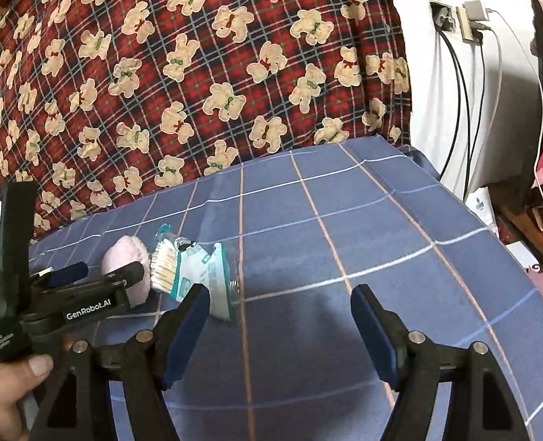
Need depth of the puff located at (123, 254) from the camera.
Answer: 7.6 inches or so.
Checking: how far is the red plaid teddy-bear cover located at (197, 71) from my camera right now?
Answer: 12.9 inches from the camera.
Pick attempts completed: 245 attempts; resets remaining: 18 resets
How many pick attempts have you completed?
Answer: 245 attempts
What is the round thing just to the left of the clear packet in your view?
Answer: A pale pink puff
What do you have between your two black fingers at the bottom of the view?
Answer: Nothing is held between them; they are open and empty.
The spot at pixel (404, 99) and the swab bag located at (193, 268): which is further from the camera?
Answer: The spot at pixel (404, 99), it's more distant.
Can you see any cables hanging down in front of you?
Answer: Yes, on the right.
